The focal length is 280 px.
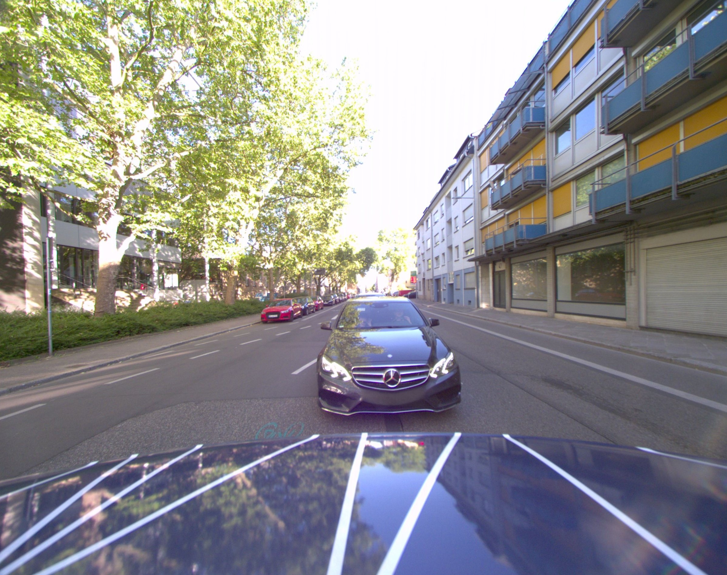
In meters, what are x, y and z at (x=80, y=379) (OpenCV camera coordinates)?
(-6.48, 2.12, 6.31)

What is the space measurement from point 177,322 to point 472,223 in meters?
21.2

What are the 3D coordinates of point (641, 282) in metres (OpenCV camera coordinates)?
(8.88, -0.17, 8.72)

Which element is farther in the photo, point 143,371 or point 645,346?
point 645,346

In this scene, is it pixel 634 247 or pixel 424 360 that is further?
pixel 634 247

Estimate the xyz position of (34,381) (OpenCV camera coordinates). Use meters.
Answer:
(-7.10, 2.05, 5.95)

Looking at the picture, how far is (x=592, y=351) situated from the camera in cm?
756

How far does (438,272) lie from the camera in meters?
34.2

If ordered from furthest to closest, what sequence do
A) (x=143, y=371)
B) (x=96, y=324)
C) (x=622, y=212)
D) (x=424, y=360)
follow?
1. (x=96, y=324)
2. (x=622, y=212)
3. (x=143, y=371)
4. (x=424, y=360)

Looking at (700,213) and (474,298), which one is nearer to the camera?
(700,213)

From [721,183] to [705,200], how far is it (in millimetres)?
1065

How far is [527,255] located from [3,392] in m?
19.0

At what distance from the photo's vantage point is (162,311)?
13.5 meters

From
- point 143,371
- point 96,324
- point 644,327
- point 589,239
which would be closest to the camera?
point 143,371

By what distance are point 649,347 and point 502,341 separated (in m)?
3.46

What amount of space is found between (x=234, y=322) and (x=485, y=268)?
58.7 ft

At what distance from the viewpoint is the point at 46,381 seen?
6.00m

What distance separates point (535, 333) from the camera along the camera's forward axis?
410 inches

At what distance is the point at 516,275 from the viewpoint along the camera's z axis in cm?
1674

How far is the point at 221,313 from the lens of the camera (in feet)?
54.9

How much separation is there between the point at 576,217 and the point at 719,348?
6552 millimetres

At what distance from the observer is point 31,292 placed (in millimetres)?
13807

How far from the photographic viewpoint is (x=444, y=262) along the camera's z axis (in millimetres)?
31940
